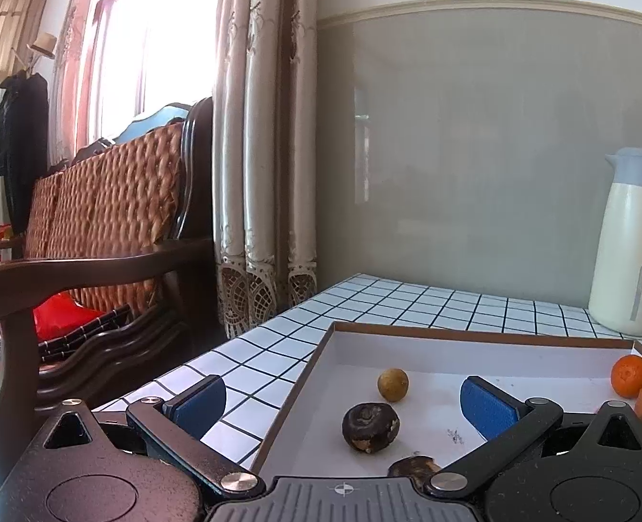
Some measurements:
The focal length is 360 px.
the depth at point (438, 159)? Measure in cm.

60.8cm

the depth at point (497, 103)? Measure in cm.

53.3cm

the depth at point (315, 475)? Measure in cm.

20.0cm

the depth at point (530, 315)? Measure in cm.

46.8cm

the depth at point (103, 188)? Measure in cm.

96.7cm

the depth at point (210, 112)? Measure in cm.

73.0cm

